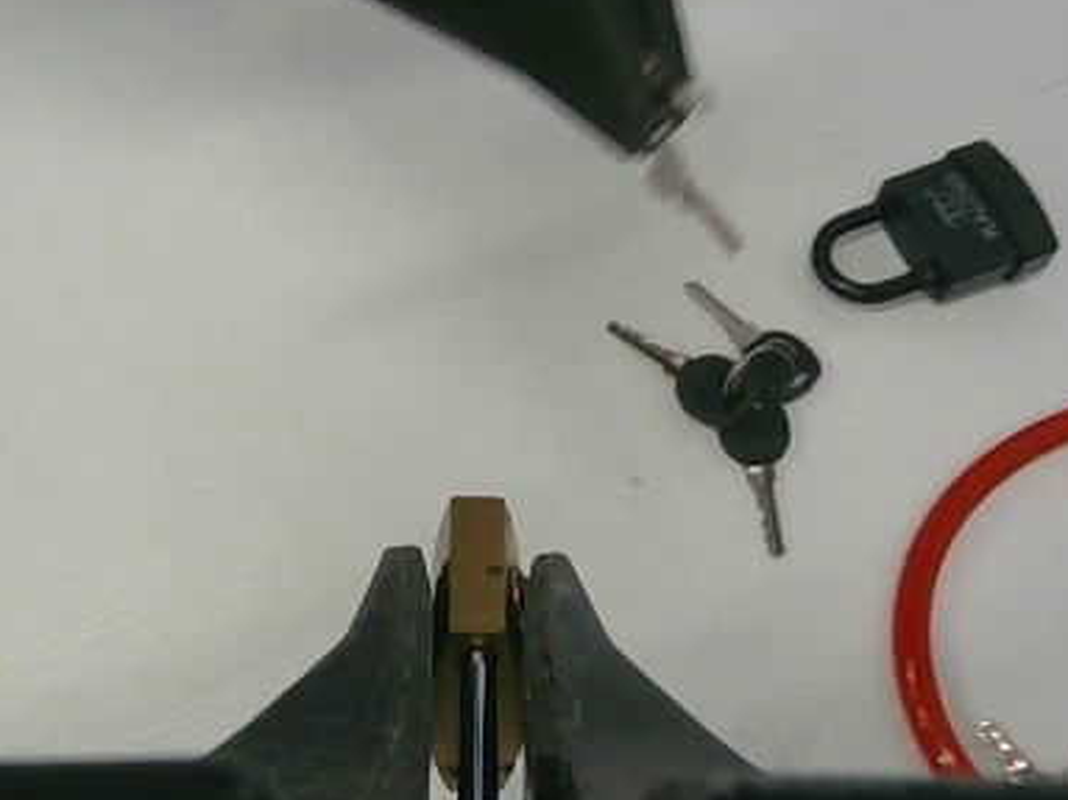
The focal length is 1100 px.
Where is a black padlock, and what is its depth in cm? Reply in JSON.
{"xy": [969, 229], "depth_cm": 41.5}
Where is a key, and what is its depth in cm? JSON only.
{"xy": [701, 377], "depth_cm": 40.2}
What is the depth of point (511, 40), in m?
0.209
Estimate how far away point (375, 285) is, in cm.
42.7
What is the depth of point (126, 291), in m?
0.424
